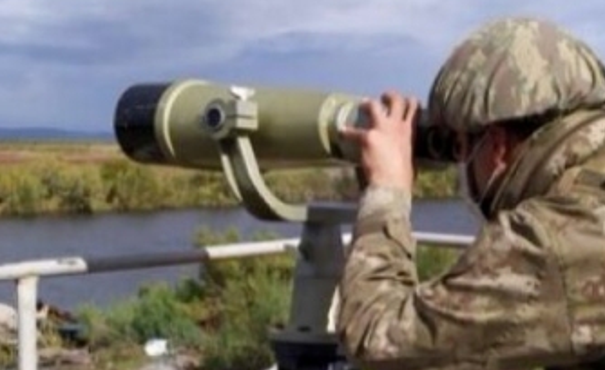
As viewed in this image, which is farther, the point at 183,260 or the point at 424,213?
the point at 424,213

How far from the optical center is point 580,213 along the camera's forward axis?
1.37m

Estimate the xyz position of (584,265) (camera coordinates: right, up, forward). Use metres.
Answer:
(0.34, -0.10, 1.36)

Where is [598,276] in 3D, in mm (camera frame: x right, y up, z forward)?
(362, -112, 1362)

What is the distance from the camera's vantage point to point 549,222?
138cm

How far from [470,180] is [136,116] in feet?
2.49

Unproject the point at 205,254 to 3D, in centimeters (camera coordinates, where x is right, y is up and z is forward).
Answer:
(-20, -15, 239)

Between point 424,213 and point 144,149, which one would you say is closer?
point 144,149

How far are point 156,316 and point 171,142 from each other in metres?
10.8

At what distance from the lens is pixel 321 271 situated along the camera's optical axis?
2059 mm

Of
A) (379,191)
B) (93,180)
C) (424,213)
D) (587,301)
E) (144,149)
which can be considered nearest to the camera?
(587,301)

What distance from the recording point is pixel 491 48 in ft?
5.08

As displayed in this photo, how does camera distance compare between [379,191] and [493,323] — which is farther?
[379,191]

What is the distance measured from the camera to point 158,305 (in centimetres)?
1319

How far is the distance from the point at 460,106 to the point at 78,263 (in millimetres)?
846

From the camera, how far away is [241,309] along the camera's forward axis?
10.5 metres

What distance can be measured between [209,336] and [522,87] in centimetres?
917

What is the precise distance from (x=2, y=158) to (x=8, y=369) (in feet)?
148

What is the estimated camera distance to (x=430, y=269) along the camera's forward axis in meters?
8.44

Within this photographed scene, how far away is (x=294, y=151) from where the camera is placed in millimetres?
2038

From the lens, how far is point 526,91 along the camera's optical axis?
1.51 meters

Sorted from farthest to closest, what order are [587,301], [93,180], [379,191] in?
[93,180]
[379,191]
[587,301]

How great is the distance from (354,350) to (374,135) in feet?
1.22
